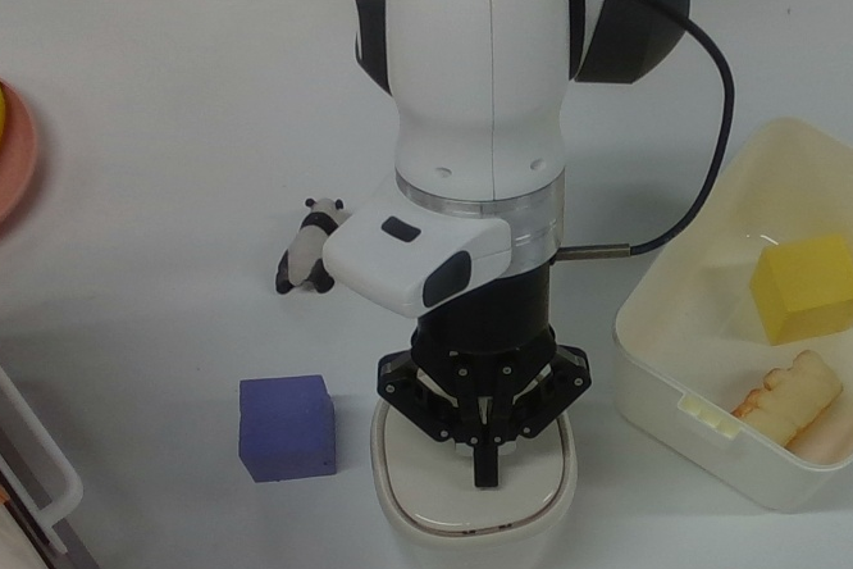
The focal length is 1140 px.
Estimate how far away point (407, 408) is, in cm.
67.4
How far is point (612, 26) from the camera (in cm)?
59.6
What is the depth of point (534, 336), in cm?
63.0
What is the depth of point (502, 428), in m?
0.690
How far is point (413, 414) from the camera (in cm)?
67.8
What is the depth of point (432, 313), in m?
0.616
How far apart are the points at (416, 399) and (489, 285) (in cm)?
10.8
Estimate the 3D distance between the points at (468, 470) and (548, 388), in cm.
8.0
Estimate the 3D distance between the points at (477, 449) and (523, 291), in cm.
13.6
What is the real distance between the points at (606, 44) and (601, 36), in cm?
0.6
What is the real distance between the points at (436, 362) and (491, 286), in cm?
7.7
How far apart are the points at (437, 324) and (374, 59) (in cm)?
14.1
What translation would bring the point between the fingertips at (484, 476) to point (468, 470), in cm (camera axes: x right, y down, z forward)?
-1.0, -0.4, -1.4
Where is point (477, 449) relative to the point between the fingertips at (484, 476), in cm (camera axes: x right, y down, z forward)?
-0.3, -1.9, -3.1
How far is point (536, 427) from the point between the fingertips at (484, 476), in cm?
6.1
